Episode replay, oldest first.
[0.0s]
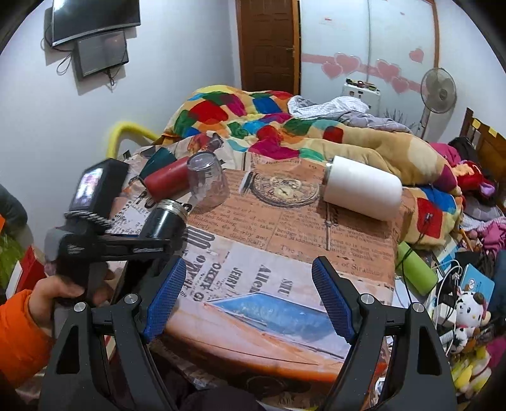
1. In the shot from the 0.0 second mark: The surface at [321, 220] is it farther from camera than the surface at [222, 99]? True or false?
False.
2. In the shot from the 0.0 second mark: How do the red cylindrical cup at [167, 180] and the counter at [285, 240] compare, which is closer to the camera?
The counter.
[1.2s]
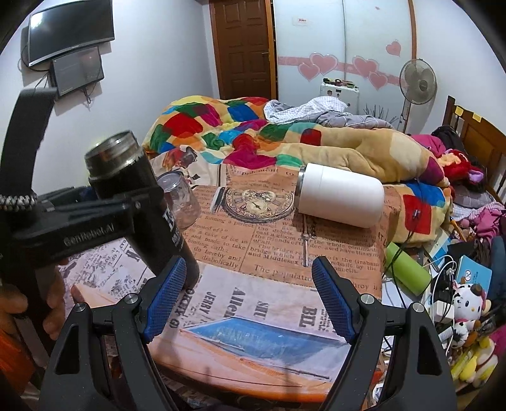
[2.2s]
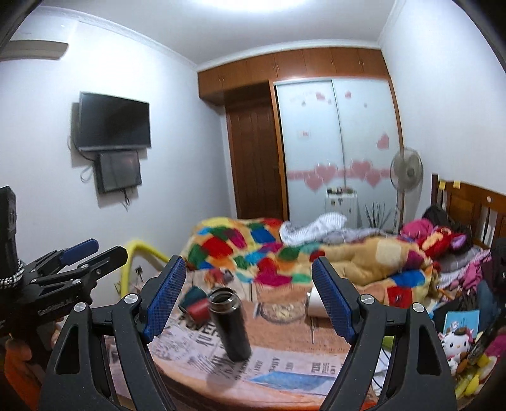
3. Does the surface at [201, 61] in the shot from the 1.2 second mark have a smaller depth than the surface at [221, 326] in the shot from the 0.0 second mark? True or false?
False.
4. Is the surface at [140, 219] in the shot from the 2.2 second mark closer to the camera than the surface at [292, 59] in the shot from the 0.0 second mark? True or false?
True.
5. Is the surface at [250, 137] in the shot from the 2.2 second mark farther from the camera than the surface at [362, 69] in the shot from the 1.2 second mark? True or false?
True.
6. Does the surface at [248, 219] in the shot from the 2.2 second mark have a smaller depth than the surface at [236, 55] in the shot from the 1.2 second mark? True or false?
False.
